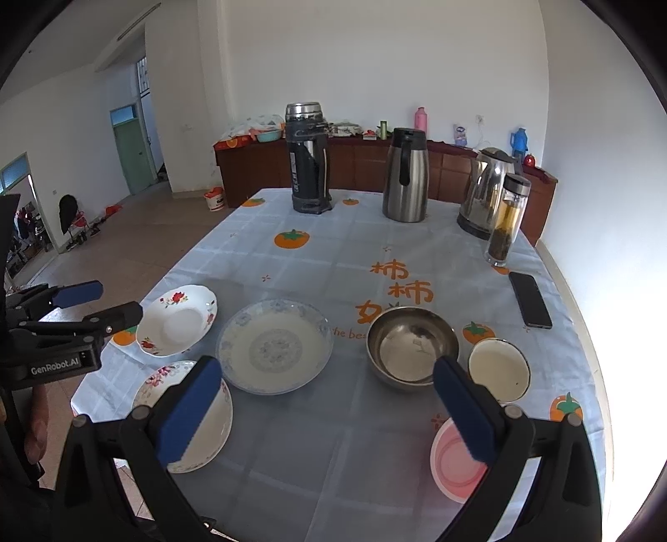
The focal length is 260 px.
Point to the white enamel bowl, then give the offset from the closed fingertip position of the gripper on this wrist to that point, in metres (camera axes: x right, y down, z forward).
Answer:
(499, 369), offset (0.258, 0.089, 0.173)

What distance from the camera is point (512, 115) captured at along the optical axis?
5.273 ft

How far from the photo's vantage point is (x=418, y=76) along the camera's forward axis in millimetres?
1740

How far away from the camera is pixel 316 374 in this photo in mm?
314

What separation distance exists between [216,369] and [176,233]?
10.243ft

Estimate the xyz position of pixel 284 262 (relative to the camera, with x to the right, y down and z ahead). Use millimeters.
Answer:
(-93, -52, 560)

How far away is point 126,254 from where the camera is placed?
239.6 cm

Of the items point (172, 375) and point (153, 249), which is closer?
point (172, 375)

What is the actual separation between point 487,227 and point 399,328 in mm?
469

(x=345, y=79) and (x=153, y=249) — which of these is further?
(x=153, y=249)

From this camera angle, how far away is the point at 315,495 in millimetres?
218

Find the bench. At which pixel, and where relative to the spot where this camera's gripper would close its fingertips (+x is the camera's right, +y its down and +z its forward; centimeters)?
(317,257), offset (-2.2, -9.8, 43.7)

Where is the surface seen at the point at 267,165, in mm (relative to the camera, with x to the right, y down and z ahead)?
(-632, -1276, 2461)

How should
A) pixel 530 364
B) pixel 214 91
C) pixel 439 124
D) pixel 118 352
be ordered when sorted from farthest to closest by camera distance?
pixel 214 91 > pixel 439 124 > pixel 118 352 > pixel 530 364

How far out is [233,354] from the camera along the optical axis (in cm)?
36.5

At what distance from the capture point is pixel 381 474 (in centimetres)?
23.3

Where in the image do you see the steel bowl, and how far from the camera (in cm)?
(412, 344), 34.0 cm

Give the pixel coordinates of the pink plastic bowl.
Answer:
(458, 460)

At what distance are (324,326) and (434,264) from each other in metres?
0.299

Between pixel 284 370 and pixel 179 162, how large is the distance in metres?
4.156

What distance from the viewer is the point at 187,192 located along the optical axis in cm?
350.8
